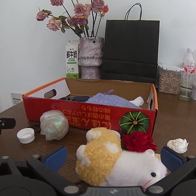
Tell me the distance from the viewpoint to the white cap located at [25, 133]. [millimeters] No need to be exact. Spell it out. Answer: Two hundred eighty-one millimetres
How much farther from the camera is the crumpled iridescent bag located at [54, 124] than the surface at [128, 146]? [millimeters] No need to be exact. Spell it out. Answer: Thirty-six millimetres
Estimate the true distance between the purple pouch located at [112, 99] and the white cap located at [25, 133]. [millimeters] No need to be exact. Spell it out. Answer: Two hundred twenty-one millimetres
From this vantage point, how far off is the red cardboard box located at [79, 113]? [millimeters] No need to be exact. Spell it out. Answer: Two hundred ninety-nine millimetres
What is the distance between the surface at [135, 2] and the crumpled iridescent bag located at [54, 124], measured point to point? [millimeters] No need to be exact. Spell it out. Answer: Seven hundred fourteen millimetres
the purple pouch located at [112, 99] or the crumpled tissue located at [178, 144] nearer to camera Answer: The crumpled tissue
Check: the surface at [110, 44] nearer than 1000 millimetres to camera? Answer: Yes
